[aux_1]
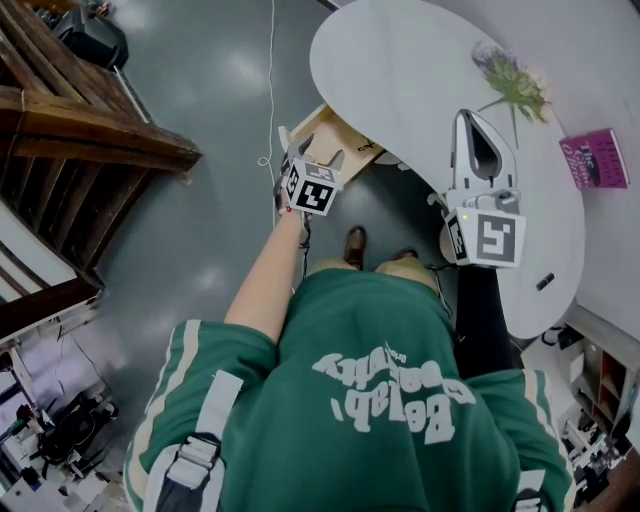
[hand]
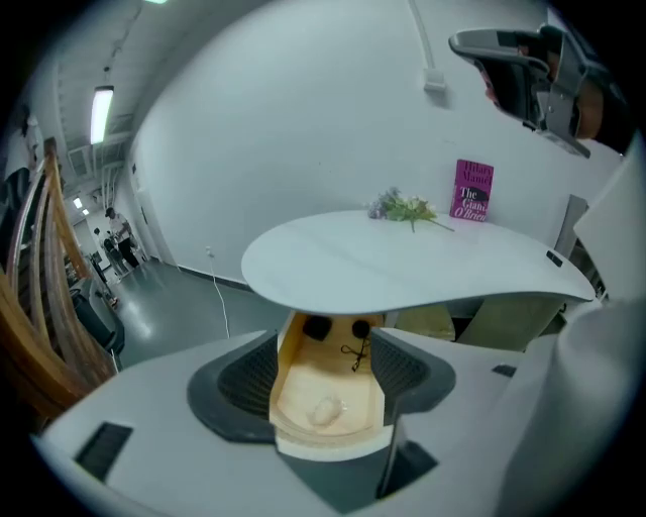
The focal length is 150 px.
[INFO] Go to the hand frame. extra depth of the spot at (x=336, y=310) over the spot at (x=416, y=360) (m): 0.15
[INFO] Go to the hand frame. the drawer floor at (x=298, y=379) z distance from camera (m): 0.30
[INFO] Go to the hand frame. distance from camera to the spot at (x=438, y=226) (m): 0.44
